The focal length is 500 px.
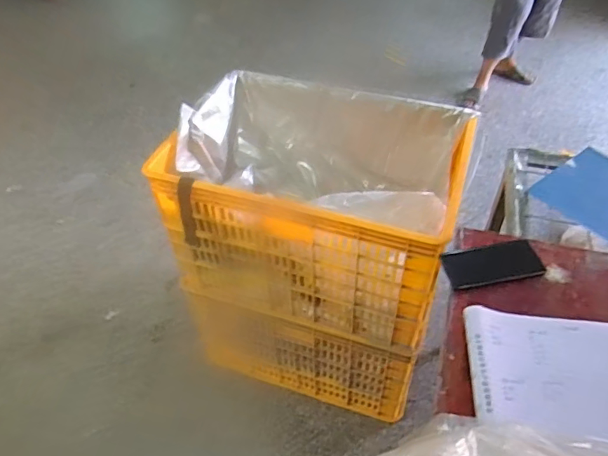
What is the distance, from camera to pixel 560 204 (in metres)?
0.992

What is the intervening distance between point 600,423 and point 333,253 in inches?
22.55

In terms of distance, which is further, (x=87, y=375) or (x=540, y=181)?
(x=87, y=375)

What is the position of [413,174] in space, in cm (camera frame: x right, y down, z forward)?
(30.4, -14.7, 136.6)

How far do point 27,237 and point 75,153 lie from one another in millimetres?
497

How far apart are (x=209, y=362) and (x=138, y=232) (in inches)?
28.02

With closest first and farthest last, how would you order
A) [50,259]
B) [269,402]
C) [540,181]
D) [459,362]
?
[459,362], [540,181], [269,402], [50,259]

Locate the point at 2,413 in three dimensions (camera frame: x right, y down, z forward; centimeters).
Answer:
(-100.2, 61.5, 167.2)

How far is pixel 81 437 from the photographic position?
5.330 feet

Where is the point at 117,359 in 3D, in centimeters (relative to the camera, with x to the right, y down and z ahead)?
(-65.2, 46.2, 175.7)

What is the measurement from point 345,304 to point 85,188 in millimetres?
1653

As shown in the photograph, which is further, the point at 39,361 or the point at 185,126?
the point at 39,361

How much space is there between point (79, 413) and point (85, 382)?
0.336 ft

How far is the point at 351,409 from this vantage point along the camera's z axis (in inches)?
61.05

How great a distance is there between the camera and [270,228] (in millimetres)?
1063

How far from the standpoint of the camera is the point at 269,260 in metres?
1.176

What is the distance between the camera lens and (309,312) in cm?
127.7

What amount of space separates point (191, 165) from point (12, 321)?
1.187 metres

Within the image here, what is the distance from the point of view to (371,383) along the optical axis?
55.49 inches

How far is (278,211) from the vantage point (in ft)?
3.353

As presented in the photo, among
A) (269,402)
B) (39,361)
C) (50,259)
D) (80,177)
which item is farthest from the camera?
(80,177)

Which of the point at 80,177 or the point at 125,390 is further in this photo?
the point at 80,177

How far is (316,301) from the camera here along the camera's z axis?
1.238 meters
